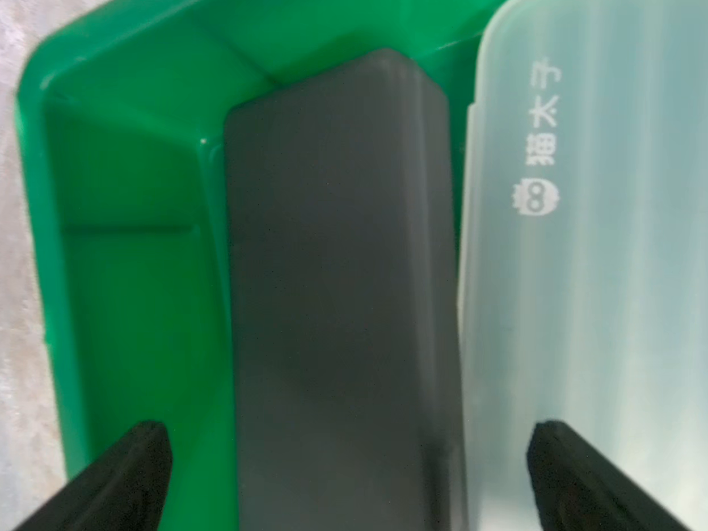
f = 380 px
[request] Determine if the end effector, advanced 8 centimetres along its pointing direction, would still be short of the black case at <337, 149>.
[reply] no
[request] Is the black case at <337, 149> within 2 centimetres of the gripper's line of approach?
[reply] no
